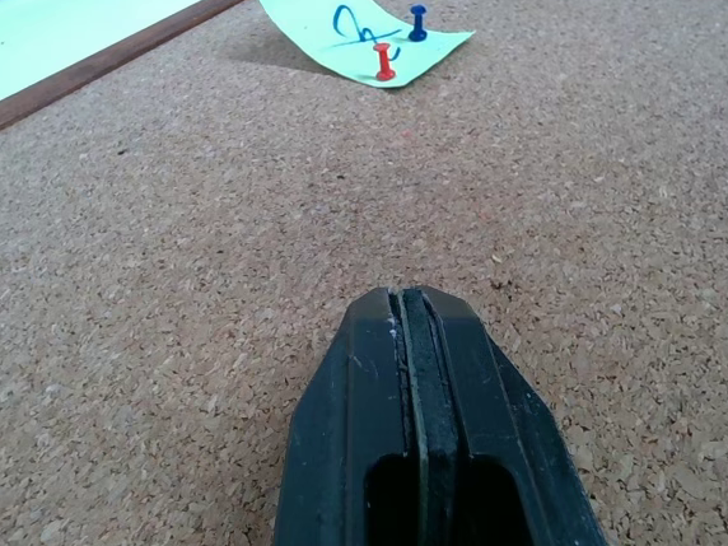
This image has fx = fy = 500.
Could you estimate how far the point at (722,99) is from the camera?
1. 9 centimetres
2. 16 centimetres
-> 2
Which is farther out, the point at (578,420) or the point at (476,153)?
1. the point at (476,153)
2. the point at (578,420)
-> 1
the point at (178,186) further from lens than the point at (610,344)
1. Yes
2. No
-> 1
depth of the point at (121,318)
1. 12 centimetres
2. 18 centimetres
-> 1
How far apart, point to point, are the point at (178,186) and the point at (476,153)?
1. 20 centimetres
2. 4 centimetres
3. 44 centimetres
4. 9 centimetres
-> 4
